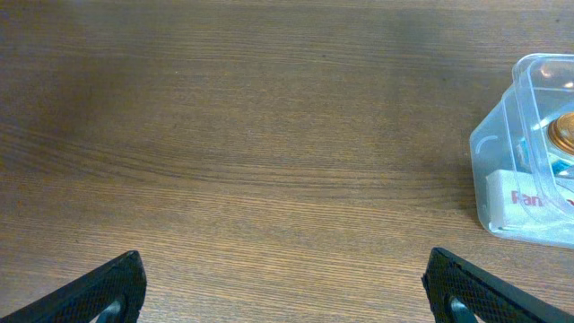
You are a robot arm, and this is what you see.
Along the gripper's pointing direction, would the container located at (523, 173) lie beyond a 0.21 m advance?
Answer: no
Tell me the sideways offset of the container located at (523, 173) relative to the end effector. Measure in m. Number only. Positive means right.
Answer: +0.210
